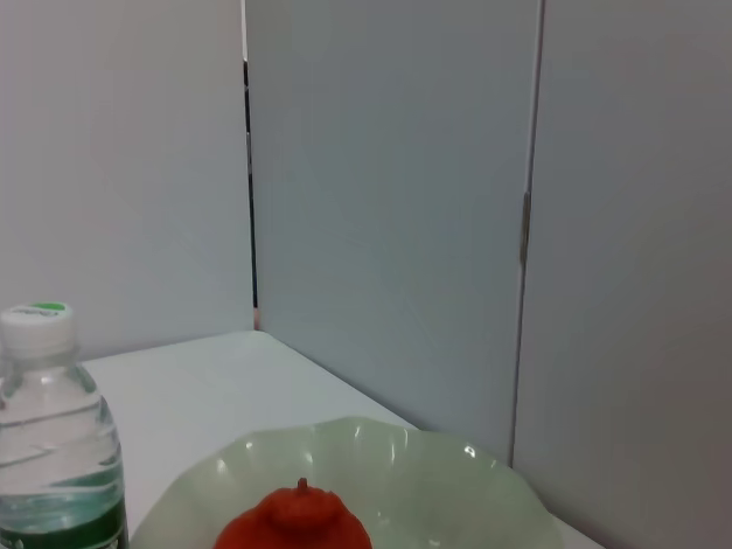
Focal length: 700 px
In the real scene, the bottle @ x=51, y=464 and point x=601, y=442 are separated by 31.0 cm, point to point.
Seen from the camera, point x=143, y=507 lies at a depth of 48.6 cm.
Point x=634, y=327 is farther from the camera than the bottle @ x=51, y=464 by 8.2 cm.
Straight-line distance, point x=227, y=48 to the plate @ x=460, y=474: 51.2 cm.
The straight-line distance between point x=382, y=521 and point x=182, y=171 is 44.7 cm.
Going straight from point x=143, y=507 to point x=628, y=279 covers 34.8 cm.
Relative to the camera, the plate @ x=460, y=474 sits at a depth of 43.8 cm.
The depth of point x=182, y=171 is 74.9 cm.
